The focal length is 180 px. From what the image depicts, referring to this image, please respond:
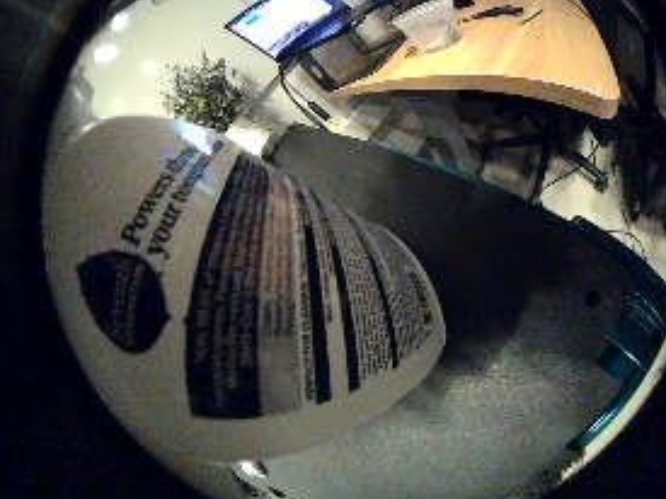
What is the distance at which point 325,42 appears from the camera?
213mm

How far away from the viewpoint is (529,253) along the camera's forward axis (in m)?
0.06

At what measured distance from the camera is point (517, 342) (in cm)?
5.8

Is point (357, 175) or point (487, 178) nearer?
point (357, 175)

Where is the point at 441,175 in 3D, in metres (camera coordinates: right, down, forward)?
(0.079, -0.052, 0.110)

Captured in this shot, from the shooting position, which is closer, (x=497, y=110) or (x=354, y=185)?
(x=354, y=185)

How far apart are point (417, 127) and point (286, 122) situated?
2.339 feet

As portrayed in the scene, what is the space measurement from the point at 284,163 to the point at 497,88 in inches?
16.97

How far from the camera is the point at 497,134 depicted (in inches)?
23.75

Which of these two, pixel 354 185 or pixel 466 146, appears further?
pixel 466 146

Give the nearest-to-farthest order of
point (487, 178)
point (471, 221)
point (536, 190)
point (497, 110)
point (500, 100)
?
point (471, 221), point (500, 100), point (497, 110), point (536, 190), point (487, 178)

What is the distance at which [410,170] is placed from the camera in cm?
13.3

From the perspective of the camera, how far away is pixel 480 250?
0.08m

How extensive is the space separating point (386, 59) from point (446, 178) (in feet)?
1.31

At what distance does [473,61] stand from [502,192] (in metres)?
0.21

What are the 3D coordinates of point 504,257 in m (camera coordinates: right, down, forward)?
(0.089, 0.010, 0.071)

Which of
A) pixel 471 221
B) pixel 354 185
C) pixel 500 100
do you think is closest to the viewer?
pixel 471 221

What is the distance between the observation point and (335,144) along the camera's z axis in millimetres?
249

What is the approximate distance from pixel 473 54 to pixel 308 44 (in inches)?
13.19

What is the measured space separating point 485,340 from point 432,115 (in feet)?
1.59

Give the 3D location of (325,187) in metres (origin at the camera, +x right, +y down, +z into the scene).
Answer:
(-0.011, -0.077, 0.224)

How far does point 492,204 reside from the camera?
80 mm

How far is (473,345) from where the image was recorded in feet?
0.24
